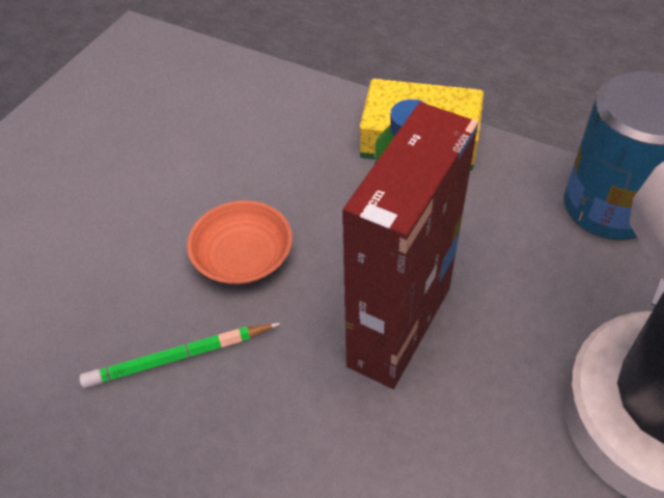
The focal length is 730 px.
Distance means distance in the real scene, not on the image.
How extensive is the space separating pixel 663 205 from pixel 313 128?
14.33 inches

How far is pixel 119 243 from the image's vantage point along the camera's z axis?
583 mm

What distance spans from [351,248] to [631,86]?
0.26 m

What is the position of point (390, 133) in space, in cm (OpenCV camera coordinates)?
(4.2, -8.2, 52.1)

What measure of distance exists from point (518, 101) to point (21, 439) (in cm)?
182.2

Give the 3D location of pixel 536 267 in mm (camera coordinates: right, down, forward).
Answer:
(156, 14, 557)

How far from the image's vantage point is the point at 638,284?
0.55 meters

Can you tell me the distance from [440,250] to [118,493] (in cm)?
25.2

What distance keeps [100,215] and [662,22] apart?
216.6cm

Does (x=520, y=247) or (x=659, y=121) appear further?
(x=520, y=247)

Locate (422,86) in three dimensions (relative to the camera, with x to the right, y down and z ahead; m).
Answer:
(0.078, -0.140, 0.631)

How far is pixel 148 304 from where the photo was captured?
0.55 meters

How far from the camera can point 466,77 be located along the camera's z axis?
2.13 m

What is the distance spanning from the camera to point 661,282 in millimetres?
542

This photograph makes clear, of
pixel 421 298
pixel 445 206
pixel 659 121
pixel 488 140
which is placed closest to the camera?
pixel 445 206

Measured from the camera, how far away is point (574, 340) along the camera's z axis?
51.7 centimetres

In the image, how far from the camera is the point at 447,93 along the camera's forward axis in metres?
0.62

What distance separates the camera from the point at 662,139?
0.48 metres

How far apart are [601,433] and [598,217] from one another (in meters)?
0.18

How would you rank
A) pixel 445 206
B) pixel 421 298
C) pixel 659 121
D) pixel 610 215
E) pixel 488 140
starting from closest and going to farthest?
1. pixel 445 206
2. pixel 421 298
3. pixel 659 121
4. pixel 610 215
5. pixel 488 140

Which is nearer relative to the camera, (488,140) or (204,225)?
(204,225)

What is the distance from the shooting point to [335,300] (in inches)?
21.41

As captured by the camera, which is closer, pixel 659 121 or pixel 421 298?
pixel 421 298
